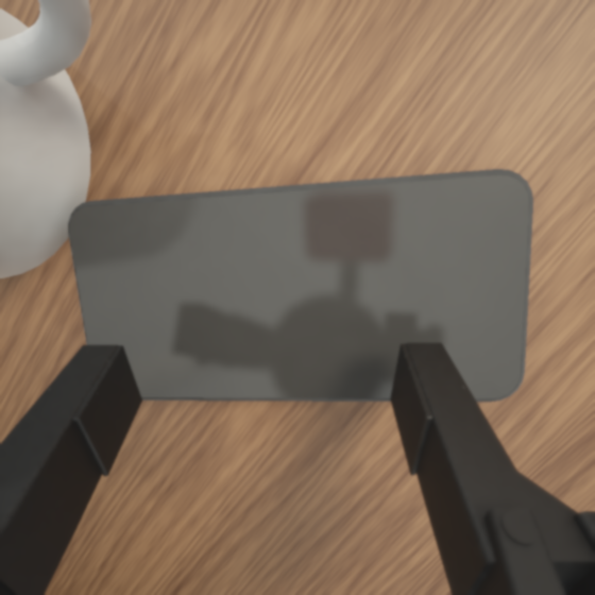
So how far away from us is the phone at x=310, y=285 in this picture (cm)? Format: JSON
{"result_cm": 11}
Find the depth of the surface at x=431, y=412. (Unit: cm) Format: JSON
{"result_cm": 8}
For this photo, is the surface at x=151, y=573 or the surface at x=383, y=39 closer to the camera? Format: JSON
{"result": "surface at x=383, y=39"}
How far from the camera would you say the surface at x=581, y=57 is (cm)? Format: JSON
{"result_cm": 10}
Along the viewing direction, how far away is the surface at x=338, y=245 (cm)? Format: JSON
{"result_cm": 11}
